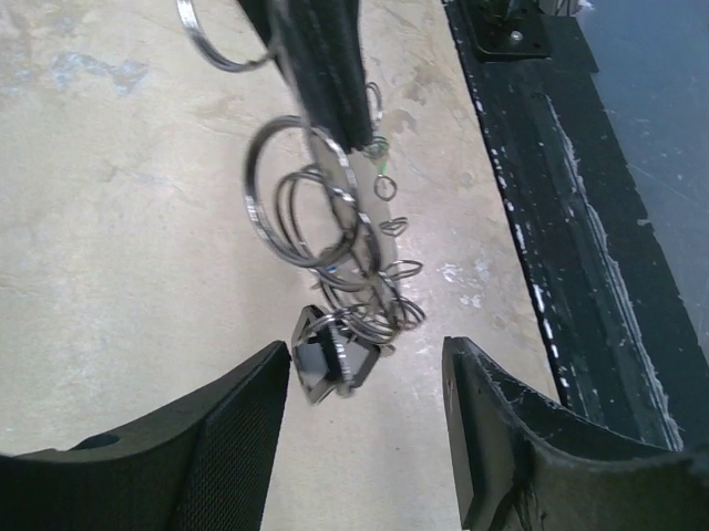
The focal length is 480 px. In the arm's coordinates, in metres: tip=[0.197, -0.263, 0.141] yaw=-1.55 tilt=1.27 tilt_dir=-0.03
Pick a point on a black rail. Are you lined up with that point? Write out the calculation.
Black rail: at (585, 277)
Where the gripper would land if lowered vertically: (342, 407)
Error right in the picture ≈ 0.165 m
Error up in the picture ≈ 0.093 m
Picture right, in the arm's axes = (cos(yaw), sin(yaw)) = (cos(-1.55), sin(-1.55)) = (0.021, -1.000)
Picture up, in the arm's axes = (-sin(yaw), cos(yaw)) = (1.000, 0.021)
Move = error right × picture right + error up × picture up = 0.165 × (0.021, -1.000) + 0.093 × (1.000, 0.021) = (0.096, -0.163) m
Goal = tip + move = (0.197, -0.263) + (0.096, -0.163) = (0.293, -0.426) m
Length of the move = √(0.096² + (-0.163)²) = 0.189 m
Lined up (within 0.02 m)? 0.189 ≥ 0.02, so no
